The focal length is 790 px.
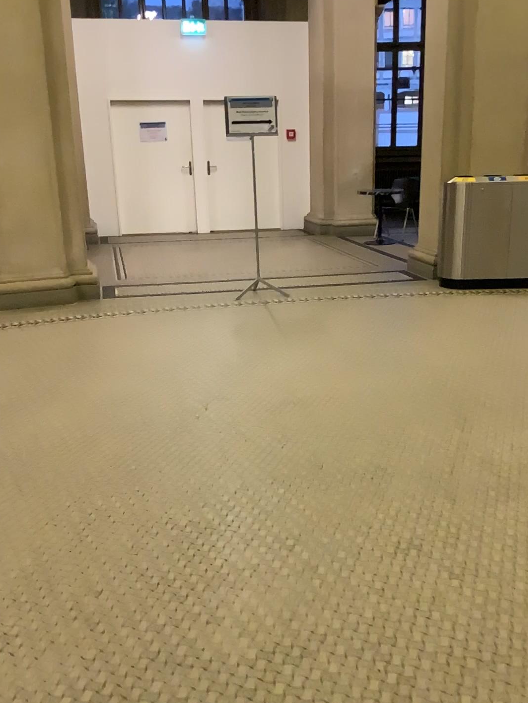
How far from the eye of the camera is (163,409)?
4.14 meters

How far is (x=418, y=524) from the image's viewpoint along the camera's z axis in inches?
113

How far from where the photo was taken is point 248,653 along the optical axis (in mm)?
2167

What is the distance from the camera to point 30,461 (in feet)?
11.6

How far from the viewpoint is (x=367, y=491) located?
3141 millimetres

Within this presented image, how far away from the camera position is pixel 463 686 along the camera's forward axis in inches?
78.1

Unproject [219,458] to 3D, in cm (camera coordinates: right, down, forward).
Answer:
(-20, 48, 352)

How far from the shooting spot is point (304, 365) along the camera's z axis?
4846mm

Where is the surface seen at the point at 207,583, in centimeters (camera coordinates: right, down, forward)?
(-18, 75, 254)

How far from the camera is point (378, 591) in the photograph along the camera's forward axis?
245 cm

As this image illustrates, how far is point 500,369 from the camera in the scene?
4.68 m

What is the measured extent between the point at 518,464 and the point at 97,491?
1.78m

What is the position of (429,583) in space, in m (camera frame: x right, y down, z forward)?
(0.53, 0.74, 2.47)

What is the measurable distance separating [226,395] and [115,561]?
1.76 metres
